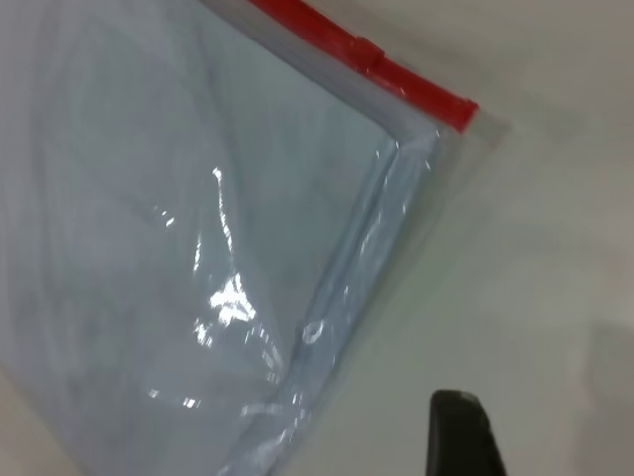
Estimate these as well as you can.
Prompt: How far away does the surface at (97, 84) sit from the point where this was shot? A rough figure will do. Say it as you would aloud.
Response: thirty-five centimetres

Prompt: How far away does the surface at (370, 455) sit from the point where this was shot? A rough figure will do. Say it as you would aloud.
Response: twenty-seven centimetres

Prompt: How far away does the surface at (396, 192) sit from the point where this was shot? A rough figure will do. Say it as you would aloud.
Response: twenty-seven centimetres

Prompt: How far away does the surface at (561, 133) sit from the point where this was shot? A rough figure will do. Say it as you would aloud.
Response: twenty-four centimetres

